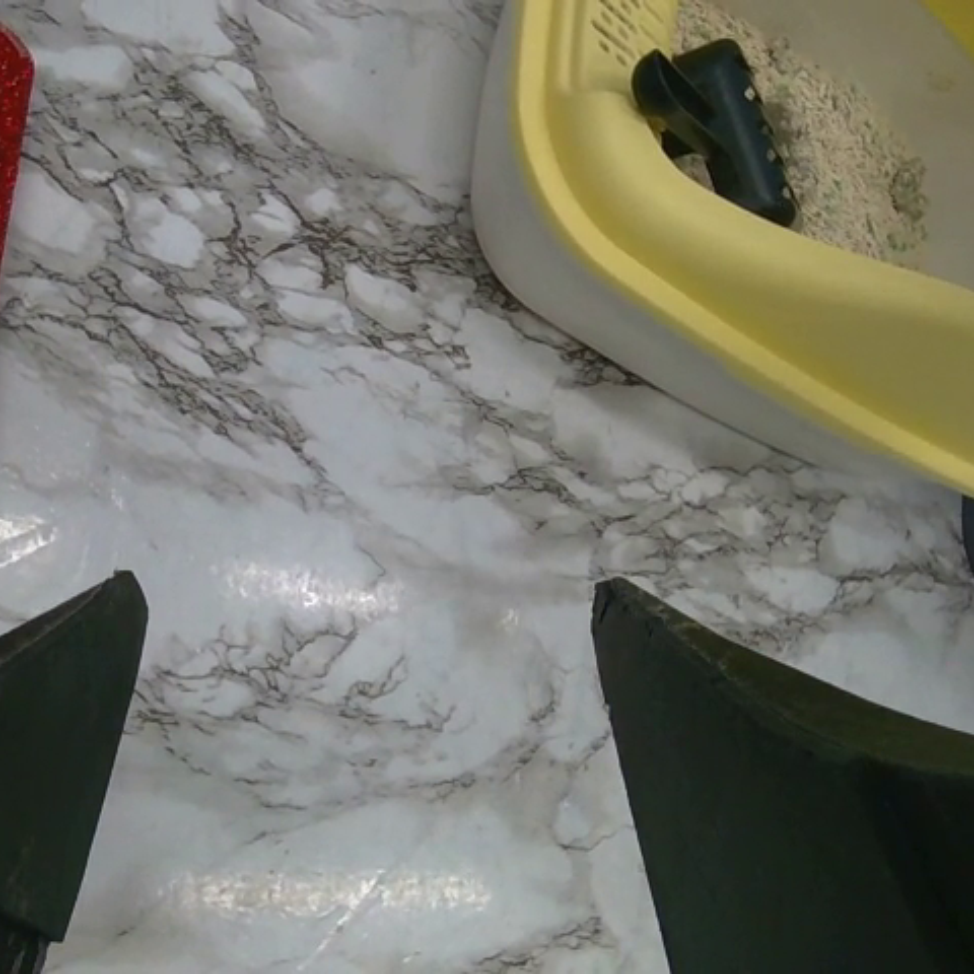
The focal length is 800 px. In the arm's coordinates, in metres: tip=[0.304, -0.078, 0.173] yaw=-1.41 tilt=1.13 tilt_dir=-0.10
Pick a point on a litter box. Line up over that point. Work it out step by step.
Litter box: pixel (851, 360)
Going straight down, the gripper lands at: (176, 622)
Offset right in the image ≈ 0.247 m
Offset up in the image ≈ 0.106 m
Image right, in the arm's axes = (cos(yaw), sin(yaw)) = (cos(-1.41), sin(-1.41)) = (0.160, -0.987)
Image up, in the arm's axes = (-sin(yaw), cos(yaw)) = (0.987, 0.160)
Move = offset right · image right + offset up · image up = 0.247 · (0.160, -0.987) + 0.106 · (0.987, 0.160) = (0.144, -0.227) m
Goal = tip + move = (0.304, -0.078) + (0.144, -0.227) = (0.448, -0.305) m
Distance to move = √(0.144² + (-0.227)²) = 0.269 m
Lined up to begin with (within 0.02 m)? 0.269 ≥ 0.02, so no
